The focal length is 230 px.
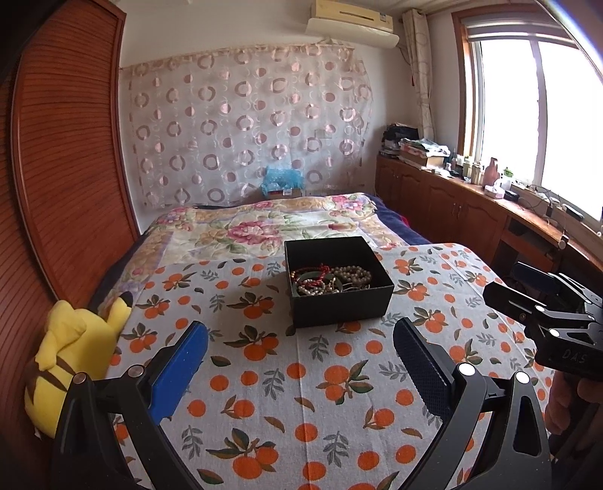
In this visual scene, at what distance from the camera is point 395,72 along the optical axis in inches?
65.04

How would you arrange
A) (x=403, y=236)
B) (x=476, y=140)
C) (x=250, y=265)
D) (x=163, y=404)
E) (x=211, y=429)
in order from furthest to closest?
1. (x=476, y=140)
2. (x=403, y=236)
3. (x=250, y=265)
4. (x=211, y=429)
5. (x=163, y=404)

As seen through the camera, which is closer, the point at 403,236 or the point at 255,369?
the point at 255,369

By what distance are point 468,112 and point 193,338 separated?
2.245m

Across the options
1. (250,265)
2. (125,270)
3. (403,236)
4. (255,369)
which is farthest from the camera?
(403,236)

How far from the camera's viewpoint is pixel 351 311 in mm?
279

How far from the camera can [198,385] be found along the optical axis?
211 millimetres

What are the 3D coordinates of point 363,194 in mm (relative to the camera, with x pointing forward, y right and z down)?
(1531, 427, -435)

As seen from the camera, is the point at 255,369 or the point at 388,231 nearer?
the point at 255,369

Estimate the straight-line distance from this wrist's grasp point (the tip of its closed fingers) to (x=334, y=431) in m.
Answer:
0.142

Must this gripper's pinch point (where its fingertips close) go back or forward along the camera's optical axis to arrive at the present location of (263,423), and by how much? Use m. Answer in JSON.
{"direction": "forward", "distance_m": 0.051}

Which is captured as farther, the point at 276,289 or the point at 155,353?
the point at 276,289

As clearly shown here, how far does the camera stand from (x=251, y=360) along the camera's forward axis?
24.5cm

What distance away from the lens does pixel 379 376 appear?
0.733 feet

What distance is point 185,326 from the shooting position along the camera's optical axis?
28.0 cm

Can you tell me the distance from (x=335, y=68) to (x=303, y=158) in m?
0.956

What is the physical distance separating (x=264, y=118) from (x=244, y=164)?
452mm

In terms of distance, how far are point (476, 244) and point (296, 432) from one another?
1.499 m

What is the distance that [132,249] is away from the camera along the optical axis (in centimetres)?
93.6

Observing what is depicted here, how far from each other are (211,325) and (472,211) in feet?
5.009

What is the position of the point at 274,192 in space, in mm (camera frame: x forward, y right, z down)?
(1935, -231, -552)

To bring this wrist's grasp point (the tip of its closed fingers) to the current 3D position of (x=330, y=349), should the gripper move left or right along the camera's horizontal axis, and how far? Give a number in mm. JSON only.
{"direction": "right", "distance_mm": 35}

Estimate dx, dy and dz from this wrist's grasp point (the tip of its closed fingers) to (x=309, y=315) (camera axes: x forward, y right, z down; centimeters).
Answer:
(14.3, 1.0, 3.5)

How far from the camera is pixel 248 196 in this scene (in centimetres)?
207.0

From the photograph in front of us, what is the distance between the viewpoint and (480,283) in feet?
1.123

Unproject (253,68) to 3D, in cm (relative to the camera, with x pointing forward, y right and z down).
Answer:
(145.9, -41.1, -160.4)

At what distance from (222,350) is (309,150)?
2.051 metres
